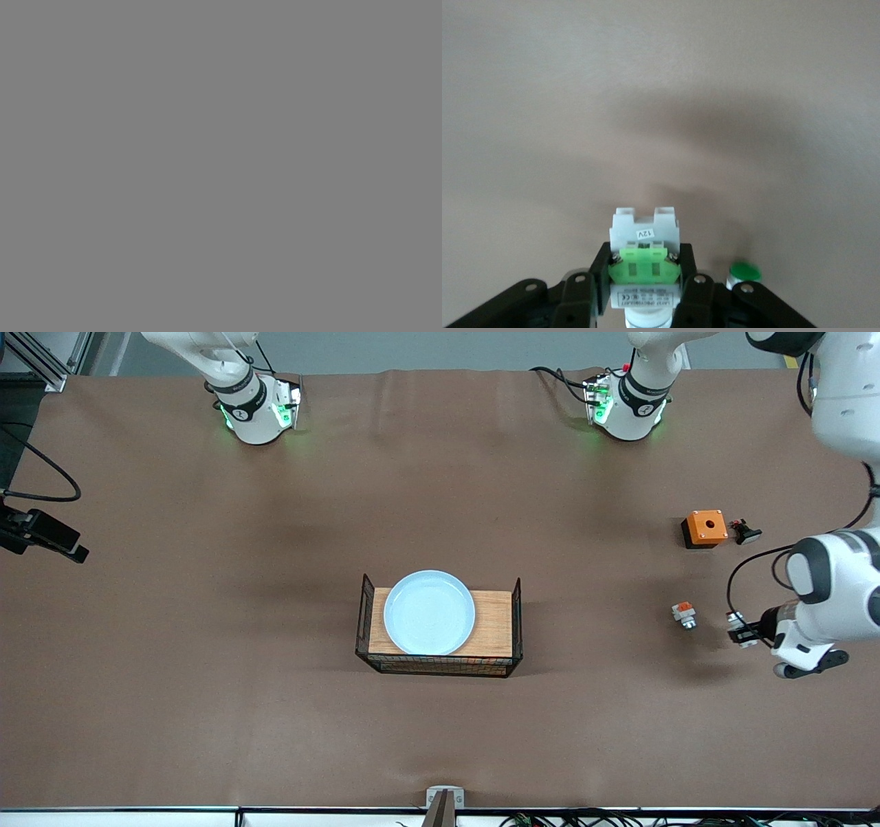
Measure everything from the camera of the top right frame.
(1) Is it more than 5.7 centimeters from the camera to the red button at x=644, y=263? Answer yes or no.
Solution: yes
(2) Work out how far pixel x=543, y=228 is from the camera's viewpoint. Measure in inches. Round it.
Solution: around 9 inches
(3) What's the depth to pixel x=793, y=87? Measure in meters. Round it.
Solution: around 0.19 meters
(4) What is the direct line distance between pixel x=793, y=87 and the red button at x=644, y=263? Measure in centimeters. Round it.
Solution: around 16 centimeters
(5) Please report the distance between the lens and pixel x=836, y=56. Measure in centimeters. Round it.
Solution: around 18 centimeters
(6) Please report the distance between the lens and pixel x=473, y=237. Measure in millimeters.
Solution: around 249 millimeters
